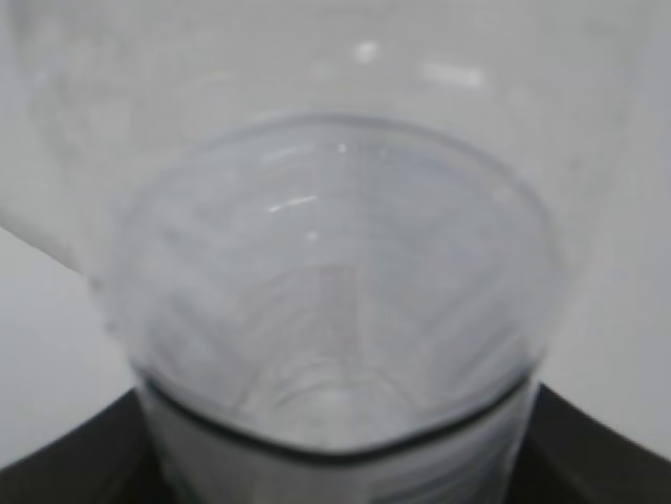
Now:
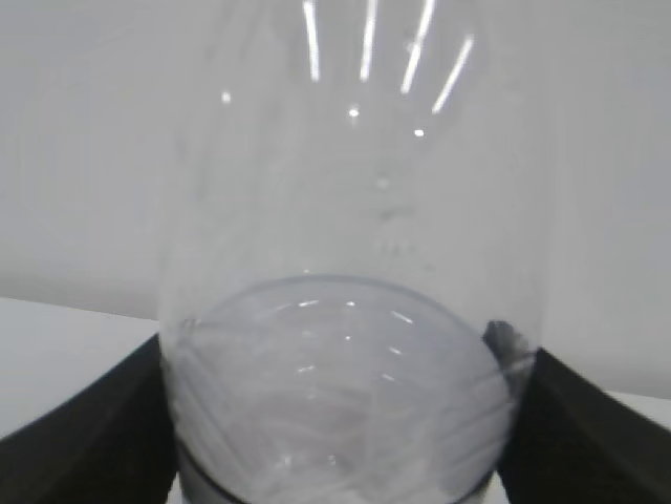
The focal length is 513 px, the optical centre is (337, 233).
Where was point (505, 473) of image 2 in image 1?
on the gripper
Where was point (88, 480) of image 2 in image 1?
on the gripper
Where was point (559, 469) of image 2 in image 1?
on the gripper
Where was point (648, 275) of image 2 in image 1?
out of view
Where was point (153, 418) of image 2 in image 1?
on the gripper
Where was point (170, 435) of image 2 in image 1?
on the gripper
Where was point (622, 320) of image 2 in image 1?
out of view
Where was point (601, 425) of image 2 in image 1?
on the gripper
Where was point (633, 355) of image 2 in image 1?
out of view
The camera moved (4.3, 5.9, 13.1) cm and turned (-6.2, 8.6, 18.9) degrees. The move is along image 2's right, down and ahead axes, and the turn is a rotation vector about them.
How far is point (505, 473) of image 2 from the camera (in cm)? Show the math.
In image 1: it moves with the camera, so can't triangulate
Estimated depth: about 10.4 cm
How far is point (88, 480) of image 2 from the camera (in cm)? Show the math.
In image 1: it moves with the camera, so can't triangulate
Estimated depth: about 7.0 cm
